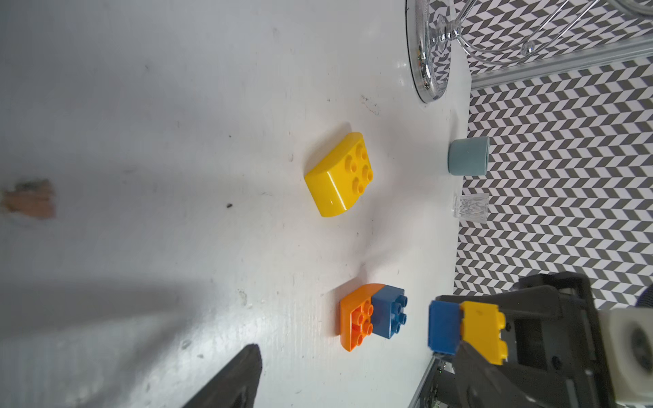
Input: Lateral offset, tool tip to the small blue brick at (388, 299)?
Options: right by 1.6 in | left by 1.6 in
Output: right by 1.6 in
Input: Is the gripper going to be short of the small blue brick at (388, 299) even after moving 3 in in the direction it points?
Options: No | Yes
Output: Yes
Input: How far are the pincers' tips from the orange oblong brick at (357, 309)?
Options: 4.0 in | 1.9 in | 8.4 in | 17.8 in
Output: 4.0 in
